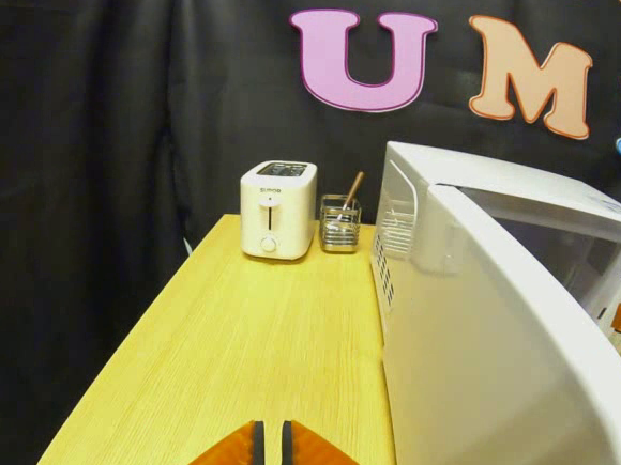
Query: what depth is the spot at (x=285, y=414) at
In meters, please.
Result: 0.294 meters
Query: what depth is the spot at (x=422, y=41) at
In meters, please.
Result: 0.605 meters
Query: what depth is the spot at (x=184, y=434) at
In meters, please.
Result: 0.251 meters
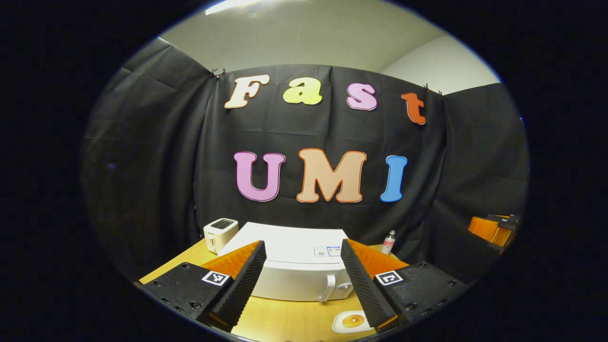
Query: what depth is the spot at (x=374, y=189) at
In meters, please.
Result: 0.721 meters
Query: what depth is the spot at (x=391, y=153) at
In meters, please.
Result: 0.717 meters
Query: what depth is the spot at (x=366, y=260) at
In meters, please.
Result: 0.096 meters
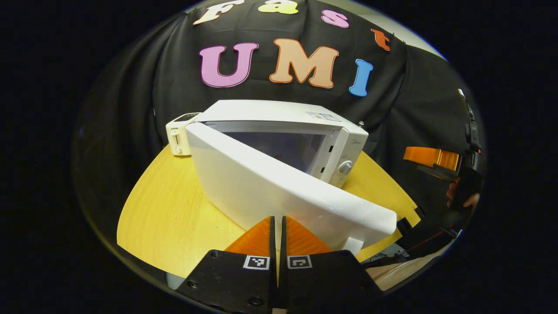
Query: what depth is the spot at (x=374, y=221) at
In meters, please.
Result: 0.094 meters
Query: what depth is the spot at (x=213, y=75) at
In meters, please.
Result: 0.529 meters
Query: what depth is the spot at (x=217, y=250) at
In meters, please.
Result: 0.068 meters
